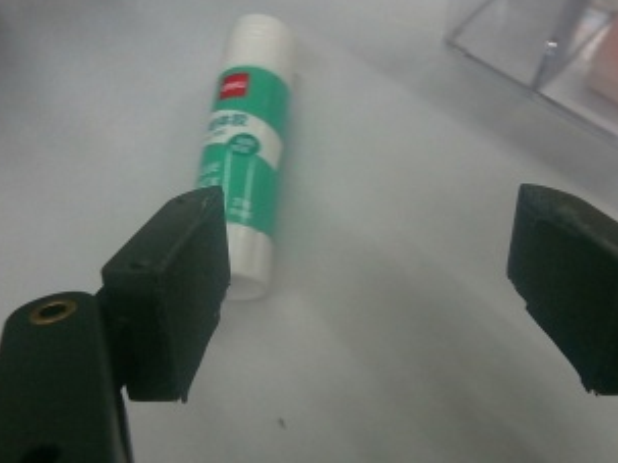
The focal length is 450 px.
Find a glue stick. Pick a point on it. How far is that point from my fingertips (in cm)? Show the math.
Where the fingertips would meet: pixel (373, 243), depth ≈ 11.2 cm
Glue stick: pixel (241, 158), depth ≈ 12.8 cm
Forward = object depth − fingertip depth = 12.8 − 11.2 = 1.6 cm
Right of the fingertips ≈ -3.7 cm
Down from the fingertips ≈ -2.4 cm
Distance = √(forward² + right² + down²) = √(1.6² + (-3.7)² + (-2.4)²) = 4.7 cm
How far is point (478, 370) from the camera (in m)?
0.118
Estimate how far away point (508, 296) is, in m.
0.127
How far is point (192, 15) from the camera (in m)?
0.195
